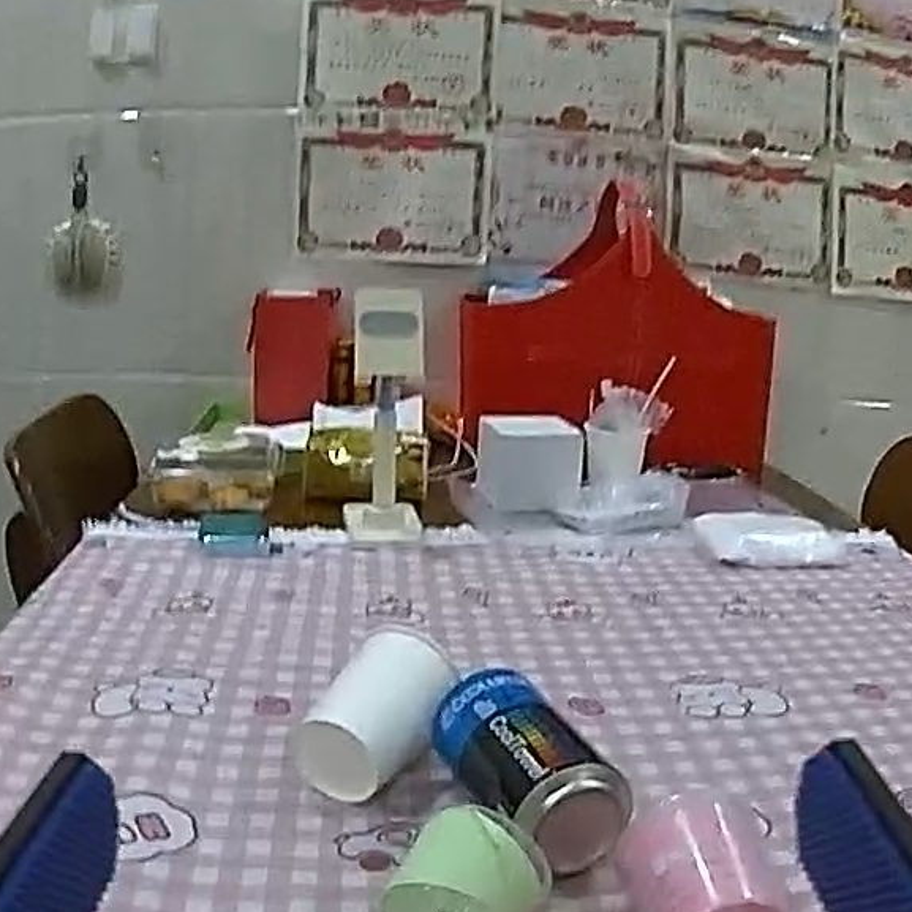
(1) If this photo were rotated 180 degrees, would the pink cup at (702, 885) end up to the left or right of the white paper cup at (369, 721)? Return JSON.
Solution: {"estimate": "left"}
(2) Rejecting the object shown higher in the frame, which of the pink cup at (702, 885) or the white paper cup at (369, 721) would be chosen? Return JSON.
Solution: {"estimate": "the pink cup"}
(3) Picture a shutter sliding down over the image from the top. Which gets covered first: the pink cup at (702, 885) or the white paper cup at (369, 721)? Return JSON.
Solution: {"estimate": "the white paper cup"}
